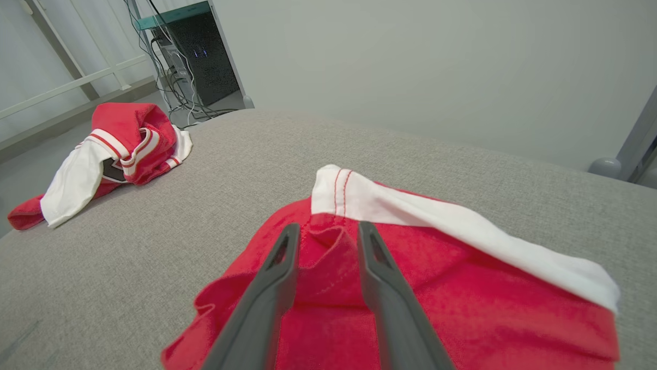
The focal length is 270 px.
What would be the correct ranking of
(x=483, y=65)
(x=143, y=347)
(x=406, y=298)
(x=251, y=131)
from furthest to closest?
(x=483, y=65)
(x=251, y=131)
(x=143, y=347)
(x=406, y=298)

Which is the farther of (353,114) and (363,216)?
(353,114)

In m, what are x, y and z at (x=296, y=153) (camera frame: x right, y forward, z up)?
(-0.038, 0.317, 0.036)

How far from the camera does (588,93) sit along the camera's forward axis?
0.403m

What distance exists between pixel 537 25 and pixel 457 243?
45.5 centimetres

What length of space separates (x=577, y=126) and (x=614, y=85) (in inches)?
2.84

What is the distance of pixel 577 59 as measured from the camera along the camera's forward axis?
1.285ft

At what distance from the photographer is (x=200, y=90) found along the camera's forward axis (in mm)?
1454

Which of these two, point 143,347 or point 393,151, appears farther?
point 393,151

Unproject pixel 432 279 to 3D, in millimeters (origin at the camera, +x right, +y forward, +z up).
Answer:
(45, 114, -41)

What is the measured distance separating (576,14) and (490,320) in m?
0.477

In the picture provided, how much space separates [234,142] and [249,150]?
0.046 metres

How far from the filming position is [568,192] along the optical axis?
20.7 centimetres

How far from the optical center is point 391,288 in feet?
0.245

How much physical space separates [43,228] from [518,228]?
48.5 centimetres

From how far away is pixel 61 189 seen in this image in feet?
1.020

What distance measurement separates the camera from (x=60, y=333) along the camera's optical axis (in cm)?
17.6

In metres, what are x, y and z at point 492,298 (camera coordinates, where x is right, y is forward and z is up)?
(0.067, 0.106, -0.047)

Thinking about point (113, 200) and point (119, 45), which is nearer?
point (113, 200)

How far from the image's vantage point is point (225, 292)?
103mm

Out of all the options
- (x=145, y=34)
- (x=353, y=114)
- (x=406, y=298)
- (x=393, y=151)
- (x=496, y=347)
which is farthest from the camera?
(x=145, y=34)

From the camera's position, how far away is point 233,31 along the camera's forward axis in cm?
81.8

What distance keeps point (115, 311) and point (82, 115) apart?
7.628ft
